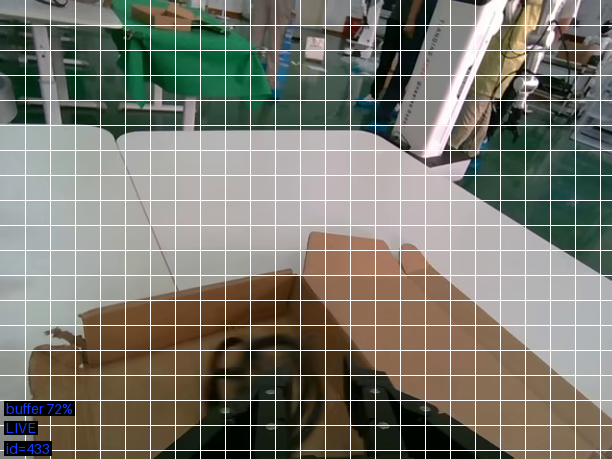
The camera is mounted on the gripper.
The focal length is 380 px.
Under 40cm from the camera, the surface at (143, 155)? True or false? false
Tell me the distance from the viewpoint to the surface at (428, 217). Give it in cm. about 64.7cm
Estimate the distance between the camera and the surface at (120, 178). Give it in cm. about 51.5cm
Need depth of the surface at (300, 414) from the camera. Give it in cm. about 29.1cm
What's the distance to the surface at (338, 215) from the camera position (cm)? about 57.8cm
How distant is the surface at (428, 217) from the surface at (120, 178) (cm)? about 48.6cm
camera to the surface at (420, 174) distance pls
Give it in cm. about 81.5cm
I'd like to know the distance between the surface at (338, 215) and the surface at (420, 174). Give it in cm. about 32.5cm
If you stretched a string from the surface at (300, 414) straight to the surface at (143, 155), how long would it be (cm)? about 46.8cm
